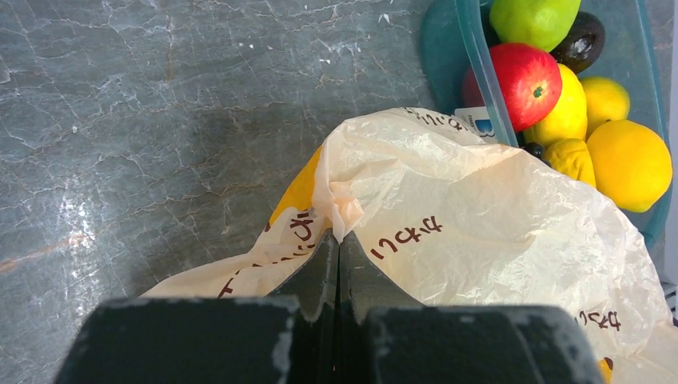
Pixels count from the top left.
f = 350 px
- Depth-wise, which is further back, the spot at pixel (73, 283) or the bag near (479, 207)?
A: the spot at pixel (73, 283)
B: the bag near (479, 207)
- A
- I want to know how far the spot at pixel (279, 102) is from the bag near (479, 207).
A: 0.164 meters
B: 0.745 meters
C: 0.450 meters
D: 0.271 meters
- A
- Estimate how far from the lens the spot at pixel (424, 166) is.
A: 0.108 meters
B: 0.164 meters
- B
